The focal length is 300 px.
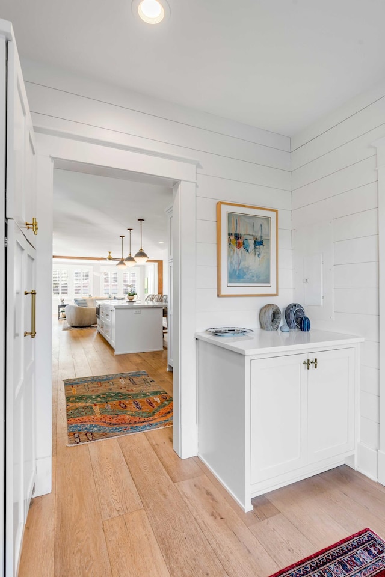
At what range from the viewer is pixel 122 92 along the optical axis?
201 centimetres

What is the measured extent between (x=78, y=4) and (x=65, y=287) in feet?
41.8

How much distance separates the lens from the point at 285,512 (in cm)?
165

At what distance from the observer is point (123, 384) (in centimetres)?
381

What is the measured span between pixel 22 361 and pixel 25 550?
893 millimetres

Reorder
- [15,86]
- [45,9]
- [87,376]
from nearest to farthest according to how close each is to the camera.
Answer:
[15,86] < [45,9] < [87,376]

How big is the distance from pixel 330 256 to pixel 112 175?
168 cm

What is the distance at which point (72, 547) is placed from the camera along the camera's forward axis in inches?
56.0

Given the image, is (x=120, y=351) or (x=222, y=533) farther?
(x=120, y=351)

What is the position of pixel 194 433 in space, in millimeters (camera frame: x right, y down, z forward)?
(11, 1057, 2207)

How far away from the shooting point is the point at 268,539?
1.46 metres

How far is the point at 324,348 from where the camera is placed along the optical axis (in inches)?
74.5

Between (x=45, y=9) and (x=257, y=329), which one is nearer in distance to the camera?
(x=45, y=9)

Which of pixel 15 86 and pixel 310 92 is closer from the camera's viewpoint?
pixel 15 86

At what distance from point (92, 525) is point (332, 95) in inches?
118

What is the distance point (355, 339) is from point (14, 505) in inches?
78.9

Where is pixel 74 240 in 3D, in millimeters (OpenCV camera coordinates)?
(-3301, -1336, 8469)

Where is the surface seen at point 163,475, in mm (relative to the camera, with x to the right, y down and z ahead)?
(-190, 1221, 1976)

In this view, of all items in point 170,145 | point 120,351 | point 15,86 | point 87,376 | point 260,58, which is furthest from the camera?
point 120,351

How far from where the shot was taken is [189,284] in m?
2.17

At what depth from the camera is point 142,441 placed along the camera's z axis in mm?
2424

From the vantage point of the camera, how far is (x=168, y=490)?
183cm

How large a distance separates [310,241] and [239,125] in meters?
1.08
